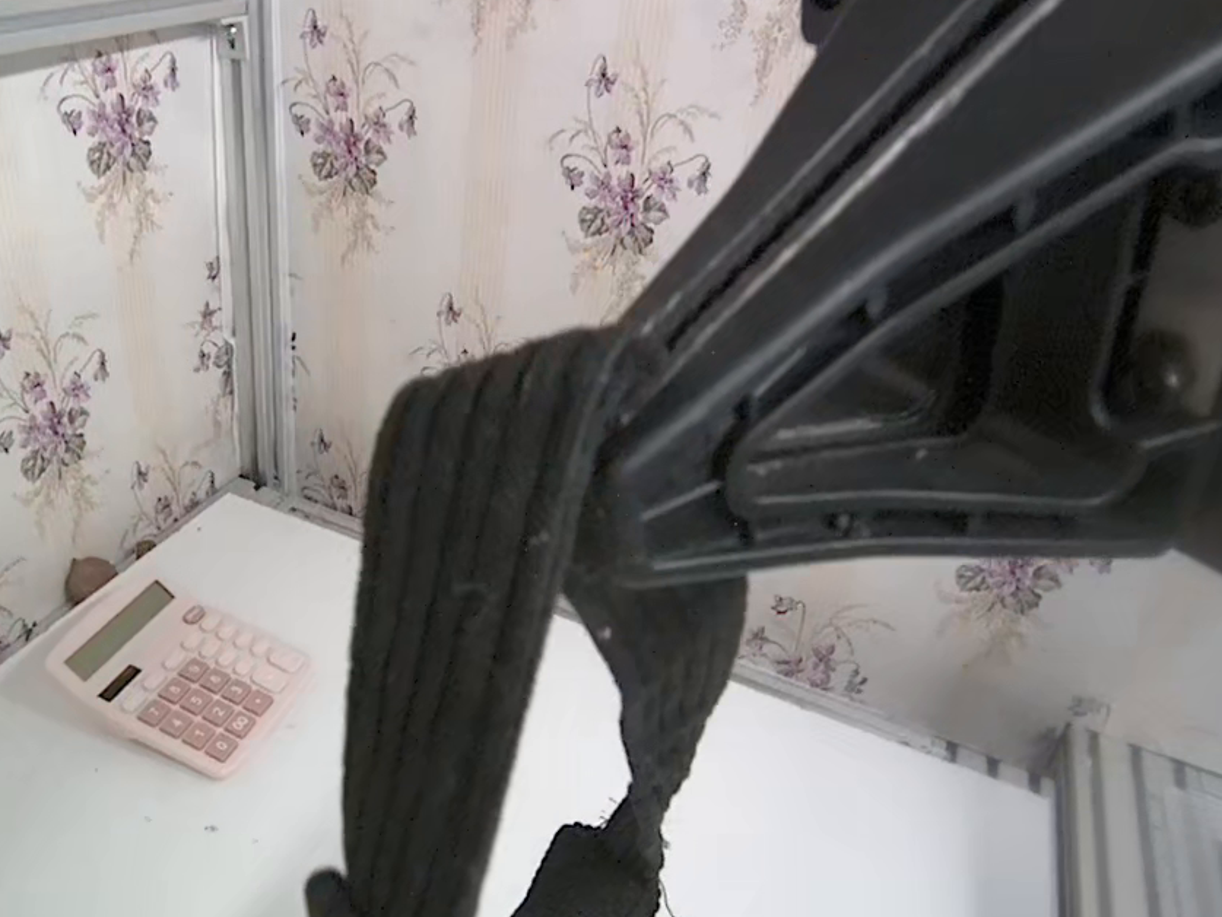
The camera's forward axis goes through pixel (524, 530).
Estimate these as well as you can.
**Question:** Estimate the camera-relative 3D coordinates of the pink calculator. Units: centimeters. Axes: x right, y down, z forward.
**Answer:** -23.9, 8.5, 67.8

